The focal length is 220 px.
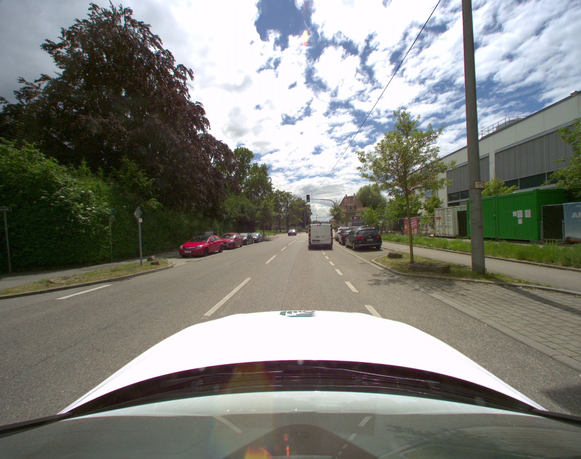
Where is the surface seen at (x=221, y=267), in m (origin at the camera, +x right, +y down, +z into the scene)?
(-3.03, 1.62, 9.06)

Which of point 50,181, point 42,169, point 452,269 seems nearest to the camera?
point 452,269

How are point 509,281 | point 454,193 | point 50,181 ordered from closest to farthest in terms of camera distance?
point 509,281, point 50,181, point 454,193

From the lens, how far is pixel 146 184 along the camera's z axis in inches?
574

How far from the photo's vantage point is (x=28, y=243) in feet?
32.0

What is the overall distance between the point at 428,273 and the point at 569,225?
10.2 meters

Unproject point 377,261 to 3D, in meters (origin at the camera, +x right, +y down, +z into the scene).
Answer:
(3.56, 1.41, 9.36)

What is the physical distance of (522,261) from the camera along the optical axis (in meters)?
7.18

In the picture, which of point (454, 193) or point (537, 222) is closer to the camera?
point (537, 222)

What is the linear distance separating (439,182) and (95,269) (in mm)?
14967

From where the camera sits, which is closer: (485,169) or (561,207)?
(561,207)

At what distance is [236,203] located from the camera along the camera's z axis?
111 ft

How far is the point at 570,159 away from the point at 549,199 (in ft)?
7.13

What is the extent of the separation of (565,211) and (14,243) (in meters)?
25.5

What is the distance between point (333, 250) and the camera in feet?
52.0

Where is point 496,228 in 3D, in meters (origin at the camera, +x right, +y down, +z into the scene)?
(13.33, 0.05, 14.35)

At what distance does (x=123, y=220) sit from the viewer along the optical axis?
1317cm

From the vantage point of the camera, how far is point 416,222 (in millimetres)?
24781

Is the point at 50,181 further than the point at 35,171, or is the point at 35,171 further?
the point at 50,181

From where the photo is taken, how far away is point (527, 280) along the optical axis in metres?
5.23

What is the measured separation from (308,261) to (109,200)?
12.1 meters

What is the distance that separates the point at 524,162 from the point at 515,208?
13561mm

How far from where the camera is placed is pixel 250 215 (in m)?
34.2
